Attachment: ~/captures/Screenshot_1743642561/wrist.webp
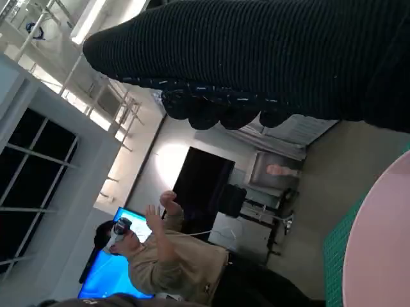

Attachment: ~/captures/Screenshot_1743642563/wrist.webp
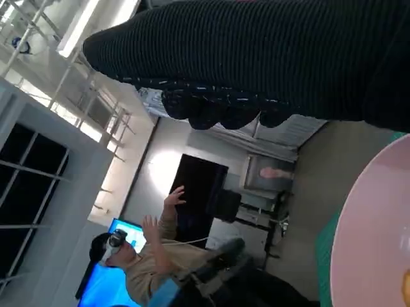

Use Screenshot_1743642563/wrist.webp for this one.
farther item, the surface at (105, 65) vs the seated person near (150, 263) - The seated person near (150, 263).
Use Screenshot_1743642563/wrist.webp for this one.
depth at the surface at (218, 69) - 6.9 centimeters.
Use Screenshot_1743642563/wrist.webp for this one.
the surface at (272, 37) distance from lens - 6.3 centimeters.
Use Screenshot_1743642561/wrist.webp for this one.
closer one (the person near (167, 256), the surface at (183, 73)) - The surface at (183, 73).
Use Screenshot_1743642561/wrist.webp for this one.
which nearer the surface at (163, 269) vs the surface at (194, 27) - The surface at (194, 27).
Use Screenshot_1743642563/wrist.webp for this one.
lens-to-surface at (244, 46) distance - 6.5 centimeters.
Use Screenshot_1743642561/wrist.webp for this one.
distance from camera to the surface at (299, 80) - 6.7 centimeters.
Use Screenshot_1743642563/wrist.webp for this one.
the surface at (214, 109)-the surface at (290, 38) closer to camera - The surface at (290, 38).
